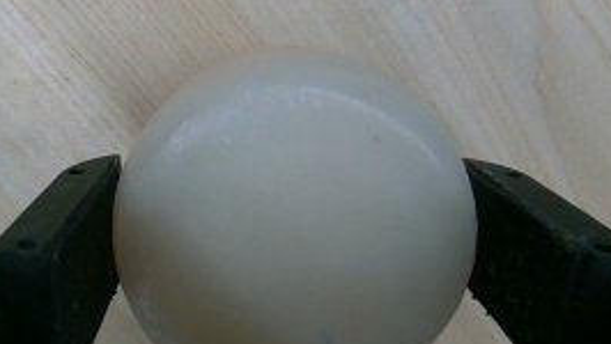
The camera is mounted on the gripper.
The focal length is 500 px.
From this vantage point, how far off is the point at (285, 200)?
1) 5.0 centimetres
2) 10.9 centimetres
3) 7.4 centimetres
3
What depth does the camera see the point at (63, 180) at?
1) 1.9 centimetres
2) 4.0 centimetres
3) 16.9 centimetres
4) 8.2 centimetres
4
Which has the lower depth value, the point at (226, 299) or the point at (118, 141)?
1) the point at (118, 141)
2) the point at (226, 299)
2
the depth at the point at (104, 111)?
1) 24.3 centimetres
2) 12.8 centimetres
2
